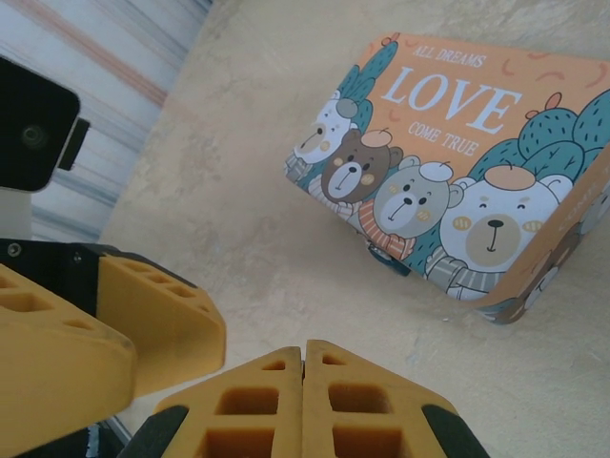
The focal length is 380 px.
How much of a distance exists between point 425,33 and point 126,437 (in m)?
0.506

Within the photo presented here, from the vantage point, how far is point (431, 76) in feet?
0.751

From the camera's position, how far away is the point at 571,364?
0.193m

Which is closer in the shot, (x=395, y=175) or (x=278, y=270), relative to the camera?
(x=395, y=175)

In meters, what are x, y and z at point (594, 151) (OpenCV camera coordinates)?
(0.124, -0.032, 0.158)

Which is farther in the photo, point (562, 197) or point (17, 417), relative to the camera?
point (562, 197)

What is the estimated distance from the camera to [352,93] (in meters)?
0.268

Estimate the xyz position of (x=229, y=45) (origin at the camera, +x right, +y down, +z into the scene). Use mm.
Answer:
(-120, -296, 611)

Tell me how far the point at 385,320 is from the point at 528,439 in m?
0.103

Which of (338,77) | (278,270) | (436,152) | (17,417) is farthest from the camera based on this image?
(338,77)

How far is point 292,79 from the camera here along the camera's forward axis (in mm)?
458

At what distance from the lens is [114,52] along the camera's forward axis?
26.82 inches

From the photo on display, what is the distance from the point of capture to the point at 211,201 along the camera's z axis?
0.465 m

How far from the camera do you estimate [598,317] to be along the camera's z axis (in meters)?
0.194

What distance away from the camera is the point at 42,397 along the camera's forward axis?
0.075m

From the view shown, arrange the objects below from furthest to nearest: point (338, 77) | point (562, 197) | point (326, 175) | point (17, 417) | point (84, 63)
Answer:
1. point (84, 63)
2. point (338, 77)
3. point (326, 175)
4. point (562, 197)
5. point (17, 417)

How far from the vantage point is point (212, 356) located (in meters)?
0.125

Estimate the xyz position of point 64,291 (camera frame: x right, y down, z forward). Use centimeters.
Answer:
(-9.5, 2.6, 14.9)

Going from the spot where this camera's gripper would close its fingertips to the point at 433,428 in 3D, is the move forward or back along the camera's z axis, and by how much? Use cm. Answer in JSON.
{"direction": "back", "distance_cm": 3.6}

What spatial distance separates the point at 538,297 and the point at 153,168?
0.566 m

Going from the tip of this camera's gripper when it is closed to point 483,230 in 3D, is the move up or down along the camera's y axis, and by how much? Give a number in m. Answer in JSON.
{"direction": "up", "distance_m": 0.032}

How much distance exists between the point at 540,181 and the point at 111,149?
0.718 meters

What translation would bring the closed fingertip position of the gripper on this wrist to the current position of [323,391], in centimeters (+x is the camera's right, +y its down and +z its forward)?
(0.3, -0.3, -2.4)

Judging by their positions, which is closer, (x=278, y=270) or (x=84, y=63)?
(x=278, y=270)

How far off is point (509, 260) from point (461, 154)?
63mm

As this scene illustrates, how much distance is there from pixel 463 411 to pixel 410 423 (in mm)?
189

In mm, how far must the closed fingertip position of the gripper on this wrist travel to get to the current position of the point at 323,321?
209
